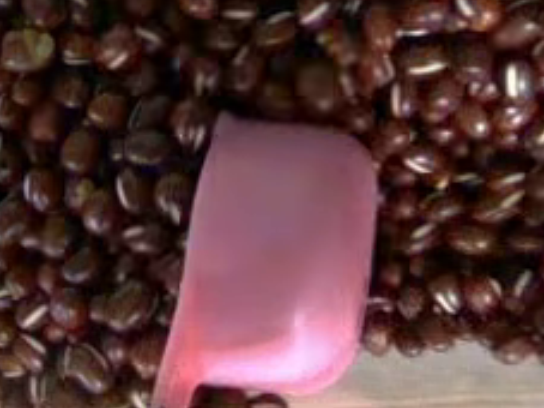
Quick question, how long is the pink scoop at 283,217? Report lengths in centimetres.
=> 3.8 cm.
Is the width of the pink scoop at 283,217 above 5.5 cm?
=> No.
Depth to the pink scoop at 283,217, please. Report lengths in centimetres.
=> 11.0 cm.
